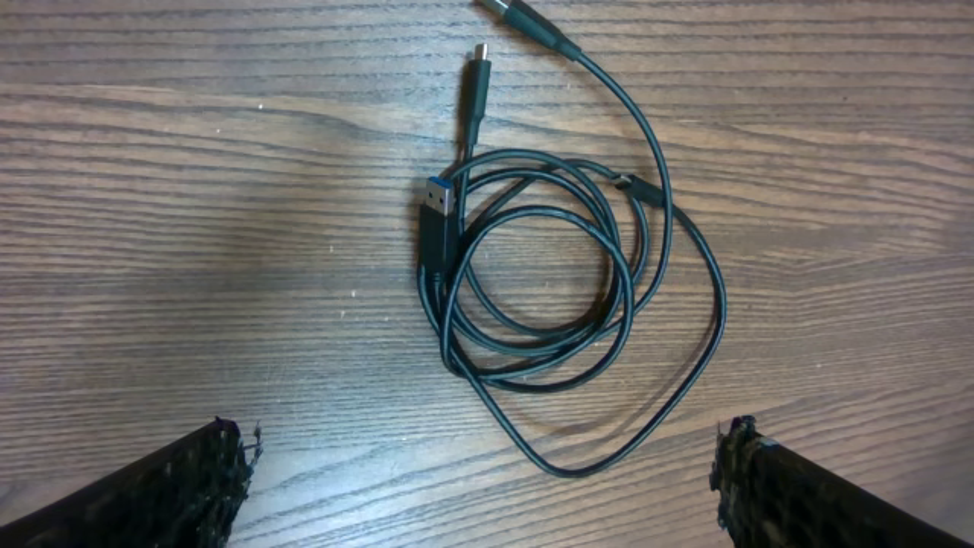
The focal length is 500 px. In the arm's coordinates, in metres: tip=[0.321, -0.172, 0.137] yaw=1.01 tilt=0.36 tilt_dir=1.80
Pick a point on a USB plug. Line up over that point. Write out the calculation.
USB plug: at (439, 206)
Going straight down, the gripper lands at: (407, 285)
Offset right in the image ≈ 0.011 m
Offset up in the image ≈ 0.039 m
Image right, in the arm's axes = (cos(yaw), sin(yaw)) = (cos(1.01), sin(1.01)) = (0.532, 0.847)
Image up, in the arm's axes = (-sin(yaw), cos(yaw)) = (-0.847, 0.532)
Move = offset right × image right + offset up × image up = 0.011 × (0.532, 0.847) + 0.039 × (-0.847, 0.532) = (-0.027, 0.030) m
New position = tip + move = (0.321, -0.172) + (-0.027, 0.030) = (0.294, -0.142) m
Length of the move = √((-0.027)² + 0.030²) = 0.040 m
Lined up before the move (within 0.02 m)? 0.040 ≥ 0.02, so no
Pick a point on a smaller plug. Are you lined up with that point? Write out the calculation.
Smaller plug: at (480, 61)
Going straight down, the gripper lands at: (407, 285)
Offset right in the image ≈ 0.032 m
Offset up in the image ≈ 0.099 m
Image right, in the arm's axes = (cos(yaw), sin(yaw)) = (cos(1.01), sin(1.01)) = (0.532, 0.847)
Image up, in the arm's axes = (-sin(yaw), cos(yaw)) = (-0.847, 0.532)
Move = offset right × image right + offset up × image up = 0.032 × (0.532, 0.847) + 0.099 × (-0.847, 0.532) = (-0.067, 0.080) m
New position = tip + move = (0.321, -0.172) + (-0.067, 0.080) = (0.254, -0.092) m
Length of the move = √((-0.067)² + 0.080²) = 0.104 m
Lined up (within 0.02 m)? 0.104 ≥ 0.02, so no
